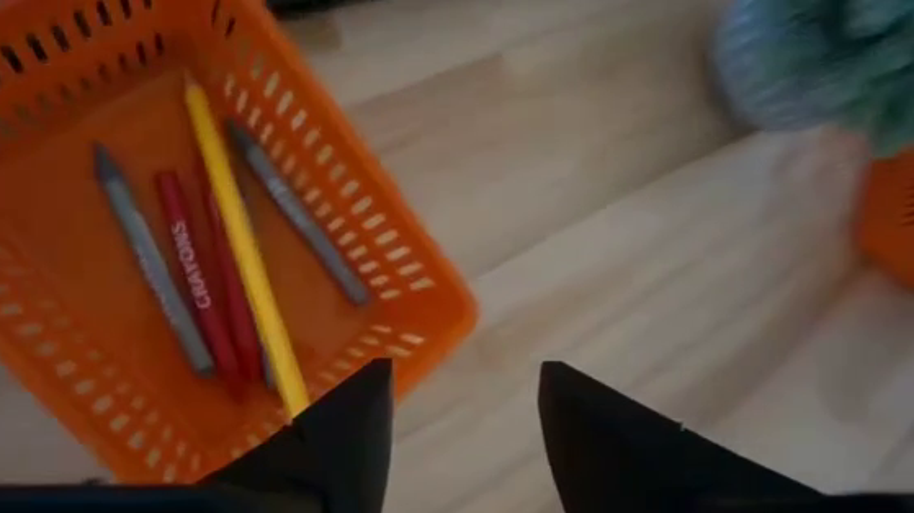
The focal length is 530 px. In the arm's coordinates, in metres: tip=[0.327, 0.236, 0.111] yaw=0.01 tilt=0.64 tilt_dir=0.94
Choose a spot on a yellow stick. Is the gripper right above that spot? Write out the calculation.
Yellow stick: at (242, 245)
Going straight down, the gripper lands at: (336, 385)
Error right in the image: about -0.041 m
Error up in the image: about 0.049 m
Image right, in the arm's axes = (cos(yaw), sin(yaw)) = (cos(0.01), sin(0.01)) = (1.000, 0.010)
Image up, in the arm's axes = (-sin(yaw), cos(yaw)) = (-0.010, 1.000)
Move = error right * image right + error up * image up = -0.041 * (1.000, 0.010) + 0.049 * (-0.010, 1.000) = (-0.041, 0.049) m
Target = tip + move = (0.327, 0.236) + (-0.041, 0.049) = (0.286, 0.285) m
Distance to move = sqrt((-0.041)^2 + 0.049^2) = 0.064 m
Lined up (within 0.02 m)? 0.064 >= 0.02, so no
